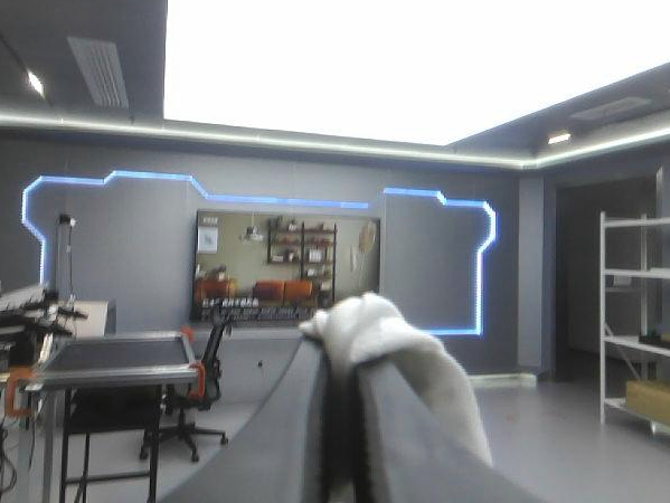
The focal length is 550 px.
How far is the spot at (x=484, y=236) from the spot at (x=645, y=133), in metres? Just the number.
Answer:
1.89
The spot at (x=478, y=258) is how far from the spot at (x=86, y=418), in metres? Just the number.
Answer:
4.62
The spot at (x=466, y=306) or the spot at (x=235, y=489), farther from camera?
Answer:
spot at (x=466, y=306)
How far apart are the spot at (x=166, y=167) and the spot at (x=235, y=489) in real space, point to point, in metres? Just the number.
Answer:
5.48
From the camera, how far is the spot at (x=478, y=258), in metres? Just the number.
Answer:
6.14
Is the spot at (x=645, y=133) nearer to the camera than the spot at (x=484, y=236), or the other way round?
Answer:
spot at (x=645, y=133)
